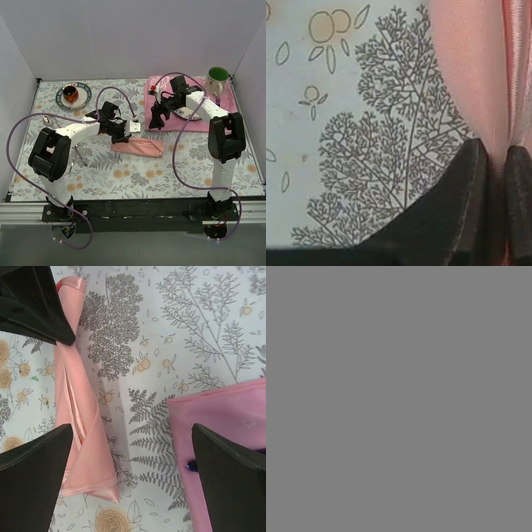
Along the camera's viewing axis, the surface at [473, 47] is 5.5 inches out.
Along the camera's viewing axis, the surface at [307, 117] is 8.2 inches out.
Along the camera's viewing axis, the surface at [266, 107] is 8.4 inches out.
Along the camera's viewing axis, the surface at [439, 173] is 7.8 inches out.
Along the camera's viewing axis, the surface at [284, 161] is 8.4 inches out.
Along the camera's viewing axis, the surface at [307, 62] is 8.1 inches out.
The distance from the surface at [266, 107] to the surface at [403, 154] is 2.1 inches.
